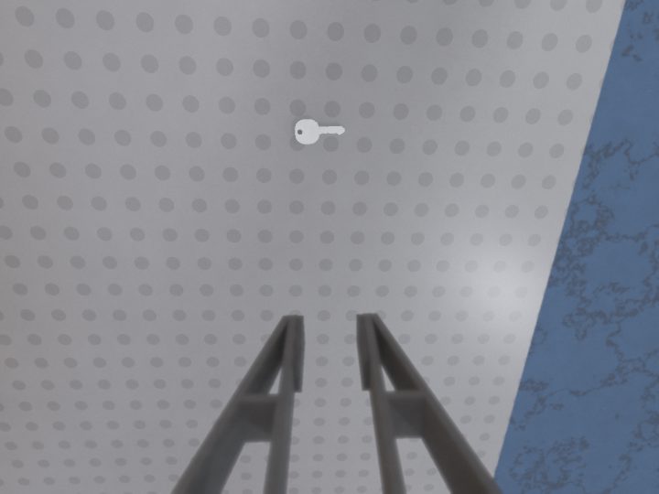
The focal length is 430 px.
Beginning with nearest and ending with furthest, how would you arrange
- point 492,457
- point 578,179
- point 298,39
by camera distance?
1. point 298,39
2. point 492,457
3. point 578,179

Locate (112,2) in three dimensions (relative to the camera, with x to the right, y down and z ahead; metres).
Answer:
(-0.145, -0.163, 0.287)

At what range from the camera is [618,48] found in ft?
3.41

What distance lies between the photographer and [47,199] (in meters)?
0.34

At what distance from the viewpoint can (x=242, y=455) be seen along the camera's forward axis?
18.14 inches

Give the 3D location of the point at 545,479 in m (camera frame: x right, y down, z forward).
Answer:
(0.834, 0.897, 1.656)

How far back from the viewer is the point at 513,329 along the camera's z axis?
0.41m

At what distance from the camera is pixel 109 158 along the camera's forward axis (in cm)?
32.8

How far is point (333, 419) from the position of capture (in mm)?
448

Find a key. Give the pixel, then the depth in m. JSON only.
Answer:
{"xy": [314, 131], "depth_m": 0.325}

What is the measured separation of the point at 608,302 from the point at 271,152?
1379mm

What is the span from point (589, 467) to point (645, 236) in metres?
0.96

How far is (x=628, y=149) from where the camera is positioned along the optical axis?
3.749 ft

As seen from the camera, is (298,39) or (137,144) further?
(137,144)

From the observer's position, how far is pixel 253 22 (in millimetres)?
296

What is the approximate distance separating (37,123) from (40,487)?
0.39 metres

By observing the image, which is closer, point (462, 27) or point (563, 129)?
point (462, 27)

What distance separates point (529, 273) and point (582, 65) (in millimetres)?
175
